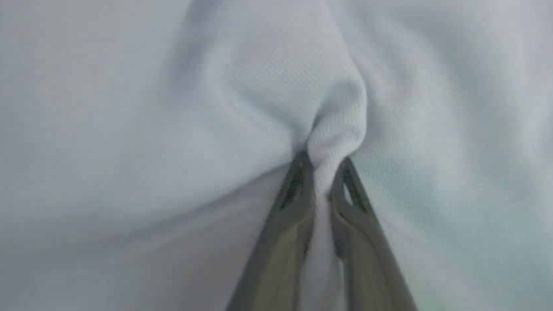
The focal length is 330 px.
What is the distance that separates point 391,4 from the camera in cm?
9.5

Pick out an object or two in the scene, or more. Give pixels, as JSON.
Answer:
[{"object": "garment", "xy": [336, 118]}]

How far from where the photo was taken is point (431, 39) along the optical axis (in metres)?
0.095

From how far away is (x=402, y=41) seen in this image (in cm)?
9.5

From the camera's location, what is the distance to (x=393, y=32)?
0.313 ft
